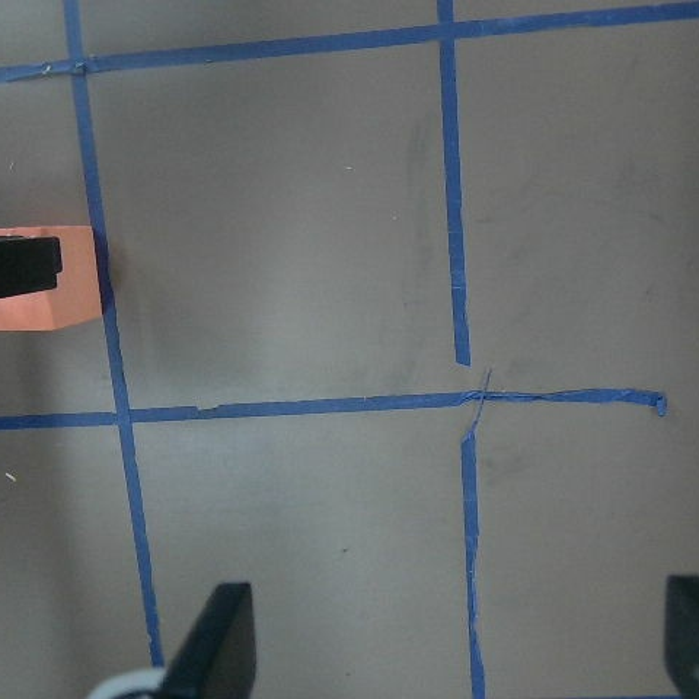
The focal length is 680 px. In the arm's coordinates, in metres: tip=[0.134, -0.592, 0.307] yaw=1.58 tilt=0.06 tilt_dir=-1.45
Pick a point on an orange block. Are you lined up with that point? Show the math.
Orange block: at (73, 305)
Where the gripper would land: (451, 386)
Offset right in the image ≈ -0.239 m
Offset up in the image ≈ 0.063 m
Image right, in the arm's axes = (cos(yaw), sin(yaw)) = (cos(1.58), sin(1.58)) = (-0.009, 1.000)
Image up, in the arm's axes = (-sin(yaw), cos(yaw)) = (-1.000, -0.009)
Move = offset right × image right + offset up × image up = -0.239 × (-0.009, 1.000) + 0.063 × (-1.000, -0.009) = (-0.061, -0.240) m
Goal = tip + move = (0.134, -0.592) + (-0.061, -0.240) = (0.073, -0.832) m
Length of the move = √((-0.061)² + (-0.240)²) = 0.248 m
Lined up (within 0.02 m)? 0.248 ≥ 0.02, so no
